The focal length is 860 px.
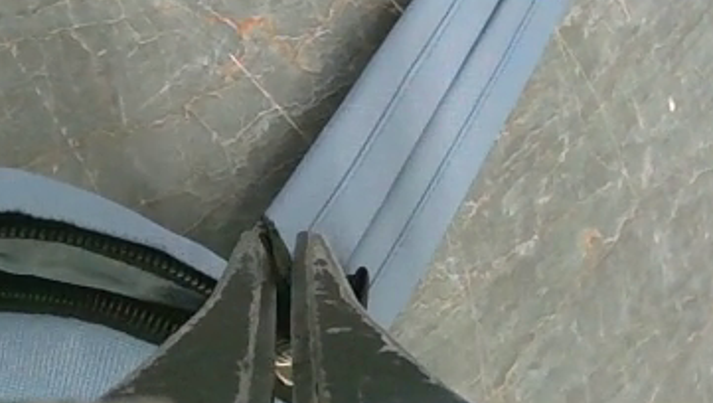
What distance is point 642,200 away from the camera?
531mm

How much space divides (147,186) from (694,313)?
427 mm

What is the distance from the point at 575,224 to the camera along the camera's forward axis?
480 mm

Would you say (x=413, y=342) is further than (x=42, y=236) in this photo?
Yes

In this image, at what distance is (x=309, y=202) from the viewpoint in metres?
0.33

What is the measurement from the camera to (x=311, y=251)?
5.26 inches

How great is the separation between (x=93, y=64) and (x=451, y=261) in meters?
0.20

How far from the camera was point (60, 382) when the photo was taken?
0.20m

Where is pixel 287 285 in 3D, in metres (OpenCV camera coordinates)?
(-0.010, 0.012, 0.121)

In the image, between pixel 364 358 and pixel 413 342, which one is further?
pixel 413 342

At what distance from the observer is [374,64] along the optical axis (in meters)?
0.35

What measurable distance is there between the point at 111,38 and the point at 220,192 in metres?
0.07

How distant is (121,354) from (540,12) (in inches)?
11.76

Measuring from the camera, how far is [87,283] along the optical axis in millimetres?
210

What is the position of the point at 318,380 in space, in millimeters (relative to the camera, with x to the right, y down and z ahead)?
(-4, 18, 86)

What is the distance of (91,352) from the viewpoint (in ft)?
0.68

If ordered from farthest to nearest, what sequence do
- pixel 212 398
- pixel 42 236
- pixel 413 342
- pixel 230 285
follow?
pixel 413 342 → pixel 42 236 → pixel 230 285 → pixel 212 398

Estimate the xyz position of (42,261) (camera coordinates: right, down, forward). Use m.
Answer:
(-0.076, 0.014, 0.202)

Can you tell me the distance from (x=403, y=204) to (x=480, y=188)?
69mm

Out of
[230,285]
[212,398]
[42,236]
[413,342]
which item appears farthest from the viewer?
[413,342]

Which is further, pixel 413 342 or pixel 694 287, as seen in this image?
pixel 694 287

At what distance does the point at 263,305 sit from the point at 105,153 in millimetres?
186

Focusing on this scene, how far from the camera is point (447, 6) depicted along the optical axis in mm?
376
